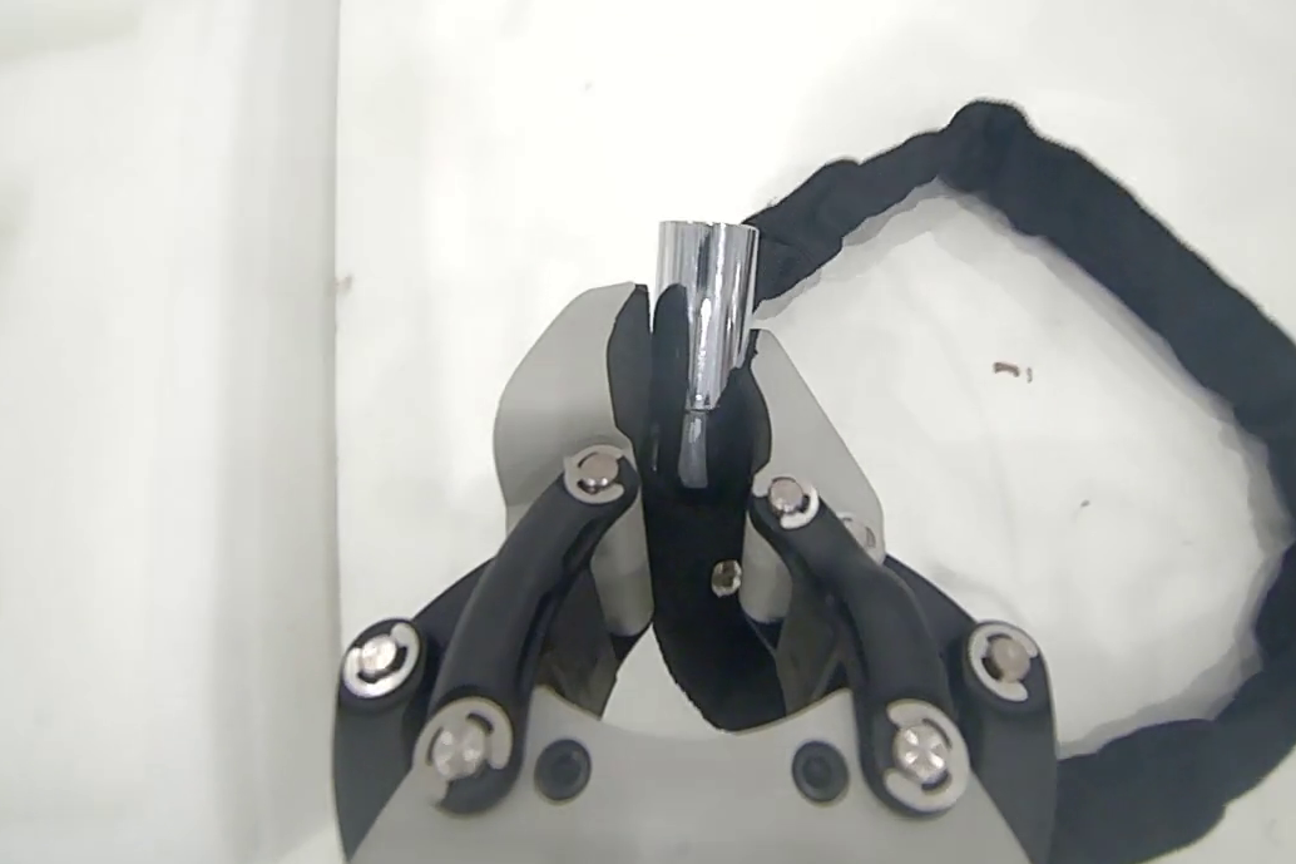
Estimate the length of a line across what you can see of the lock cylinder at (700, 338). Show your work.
Physical span ≈ 5.0 cm
Edge pixels: (689, 484), (709, 222)
Span in the image = √((709 − 689)² + (484 − 222)²) = 263 px
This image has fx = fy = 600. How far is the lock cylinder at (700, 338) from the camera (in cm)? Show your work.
Distance = focal length × physical span / span in the image = 600 × 5.0 / 263 = 11.4 cm
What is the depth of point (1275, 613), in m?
0.153
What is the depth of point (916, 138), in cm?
18.9
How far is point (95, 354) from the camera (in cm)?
14.6
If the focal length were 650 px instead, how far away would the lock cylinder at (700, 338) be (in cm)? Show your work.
Distance = focal length × physical span / span in the image = 650 × 5.0 / 263 = 12.4 cm
